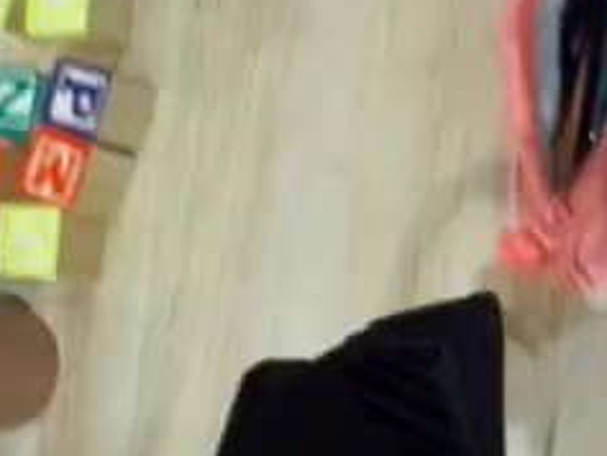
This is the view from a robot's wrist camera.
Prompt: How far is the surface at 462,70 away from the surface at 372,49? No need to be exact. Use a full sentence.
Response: The segment joining the surface at 462,70 and the surface at 372,49 has a length of 41 millimetres.

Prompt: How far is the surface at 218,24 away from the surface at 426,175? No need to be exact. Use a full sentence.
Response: The segment joining the surface at 218,24 and the surface at 426,175 has a length of 119 millimetres.

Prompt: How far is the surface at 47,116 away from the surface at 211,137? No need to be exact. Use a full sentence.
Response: The segment joining the surface at 47,116 and the surface at 211,137 has a length of 66 millimetres.

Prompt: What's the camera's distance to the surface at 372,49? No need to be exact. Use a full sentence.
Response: The distance between the lens and the surface at 372,49 is 395 millimetres.

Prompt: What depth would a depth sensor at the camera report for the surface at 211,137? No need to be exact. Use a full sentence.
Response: In this image, the depth of the surface at 211,137 is roughly 424 millimetres.

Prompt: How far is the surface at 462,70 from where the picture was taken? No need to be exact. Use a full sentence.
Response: The camera depth at the surface at 462,70 is 377 millimetres.

